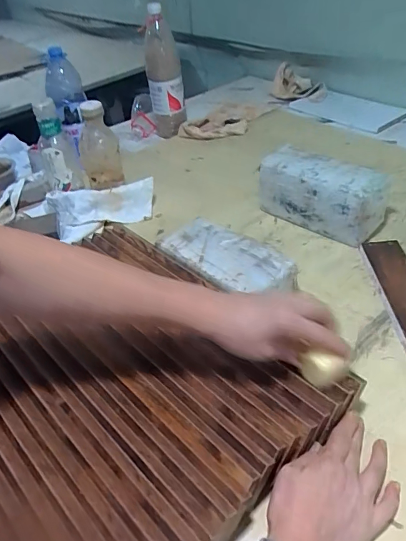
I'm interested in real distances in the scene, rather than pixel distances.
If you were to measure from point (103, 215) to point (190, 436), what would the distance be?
1.670 feet

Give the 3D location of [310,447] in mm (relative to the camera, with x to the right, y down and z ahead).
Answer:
(110, 181, 441)

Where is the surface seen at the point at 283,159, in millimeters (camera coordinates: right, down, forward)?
(141, -193, 752)

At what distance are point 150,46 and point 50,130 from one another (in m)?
0.461

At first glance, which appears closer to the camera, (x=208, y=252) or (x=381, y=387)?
(x=381, y=387)

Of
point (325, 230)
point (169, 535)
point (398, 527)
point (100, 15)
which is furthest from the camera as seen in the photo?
point (100, 15)

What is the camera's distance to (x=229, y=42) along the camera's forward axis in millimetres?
1465

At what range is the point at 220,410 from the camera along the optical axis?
45.2 centimetres

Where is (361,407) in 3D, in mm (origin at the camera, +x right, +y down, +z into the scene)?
(184, 158, 499)

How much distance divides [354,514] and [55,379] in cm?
33.7

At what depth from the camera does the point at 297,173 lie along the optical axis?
73.5cm

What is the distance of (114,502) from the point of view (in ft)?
1.269

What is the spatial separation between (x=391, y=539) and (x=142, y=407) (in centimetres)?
26.5

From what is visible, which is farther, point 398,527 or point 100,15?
point 100,15

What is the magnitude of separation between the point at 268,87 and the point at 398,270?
0.895 metres

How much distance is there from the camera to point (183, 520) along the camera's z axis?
0.371 meters

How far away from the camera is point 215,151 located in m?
1.033

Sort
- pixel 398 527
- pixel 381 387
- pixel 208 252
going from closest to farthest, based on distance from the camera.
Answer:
pixel 398 527
pixel 381 387
pixel 208 252

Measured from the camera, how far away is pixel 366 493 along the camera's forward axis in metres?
0.409

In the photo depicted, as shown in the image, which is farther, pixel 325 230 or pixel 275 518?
pixel 325 230

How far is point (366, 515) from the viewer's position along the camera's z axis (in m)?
0.396

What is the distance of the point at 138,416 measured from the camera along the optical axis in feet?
1.486

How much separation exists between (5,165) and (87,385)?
2.625 ft
